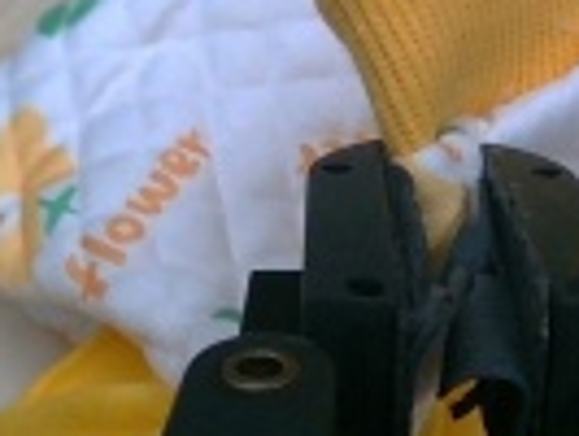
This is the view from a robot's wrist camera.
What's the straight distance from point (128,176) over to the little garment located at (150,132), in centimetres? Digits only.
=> 0.8
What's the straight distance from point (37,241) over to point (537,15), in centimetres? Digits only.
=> 8.8
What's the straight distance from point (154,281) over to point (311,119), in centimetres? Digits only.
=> 3.4
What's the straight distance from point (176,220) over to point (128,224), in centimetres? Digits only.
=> 0.8
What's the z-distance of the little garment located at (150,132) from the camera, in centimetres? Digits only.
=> 15.0
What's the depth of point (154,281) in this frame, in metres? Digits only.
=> 0.141
